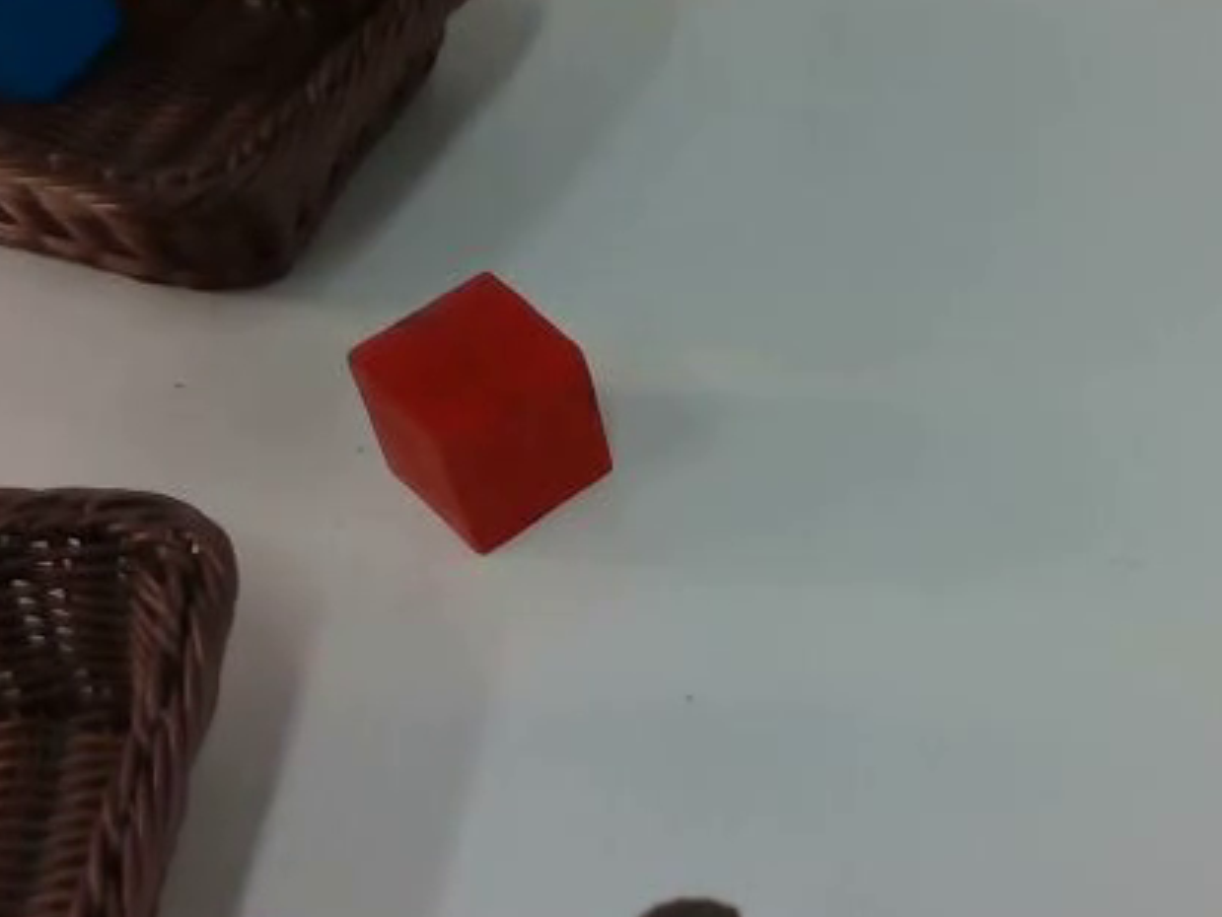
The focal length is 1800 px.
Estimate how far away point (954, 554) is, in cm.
49.6
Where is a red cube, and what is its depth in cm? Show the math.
Pixel: (474, 386)
Edge pixels: (427, 308), (546, 513)
Span in the image = √((546 - 427)² + (513 - 308)²) = 237 px
Actual span ≈ 6.6 cm
Depth = focal length · actual span / span in the image = 1800 · 6.6 / 237 = 50.1 cm
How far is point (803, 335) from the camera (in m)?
0.56
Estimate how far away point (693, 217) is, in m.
0.60
